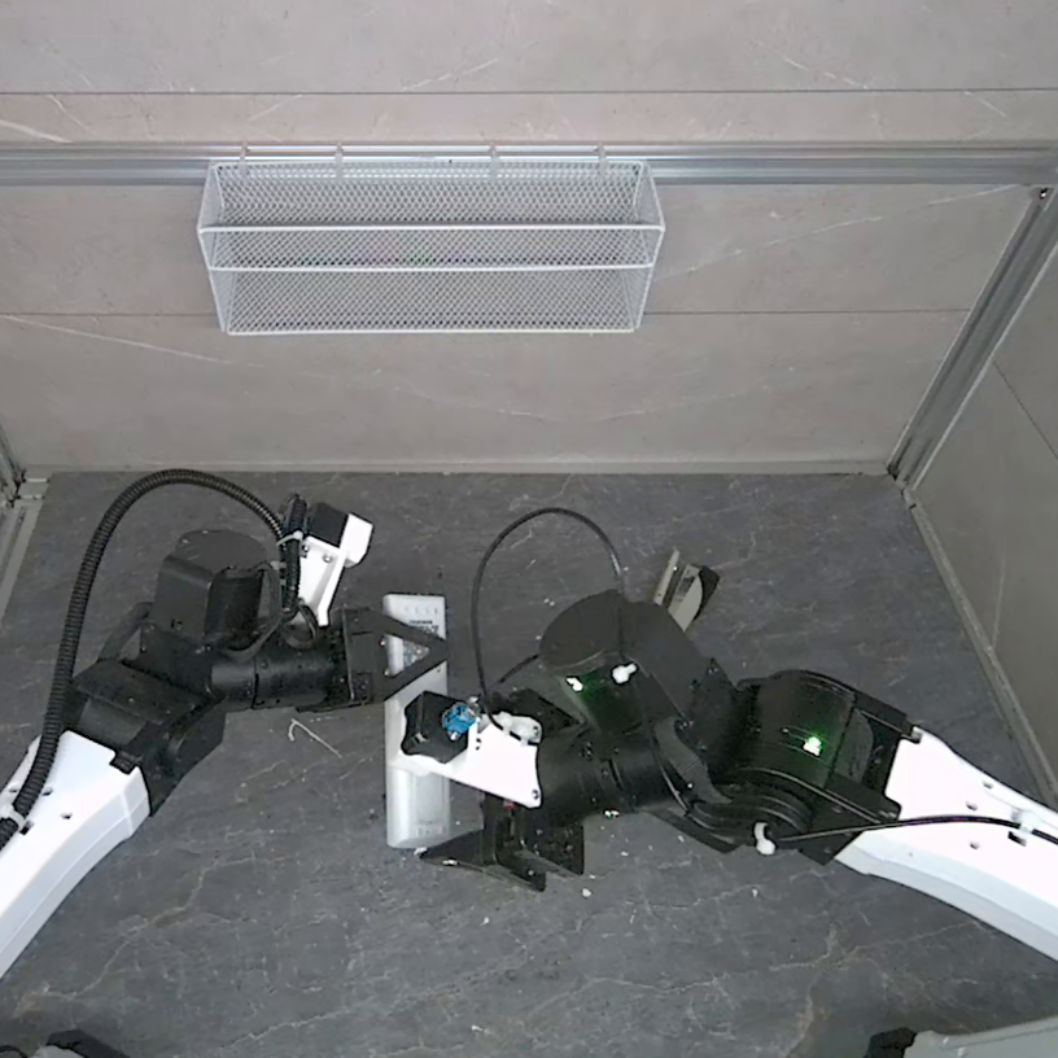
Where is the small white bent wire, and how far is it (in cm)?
(293, 721), 99.9 cm
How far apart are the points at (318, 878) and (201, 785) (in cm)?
15.8
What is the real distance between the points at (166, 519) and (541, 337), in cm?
50.9
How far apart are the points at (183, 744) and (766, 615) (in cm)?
77.0
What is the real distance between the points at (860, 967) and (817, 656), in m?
0.34
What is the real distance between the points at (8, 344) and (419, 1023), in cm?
86.6
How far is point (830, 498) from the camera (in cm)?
120.7
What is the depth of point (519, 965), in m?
0.84
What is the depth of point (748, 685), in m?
0.51
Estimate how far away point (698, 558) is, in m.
1.14
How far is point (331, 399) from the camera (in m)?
1.18
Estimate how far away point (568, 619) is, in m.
0.51
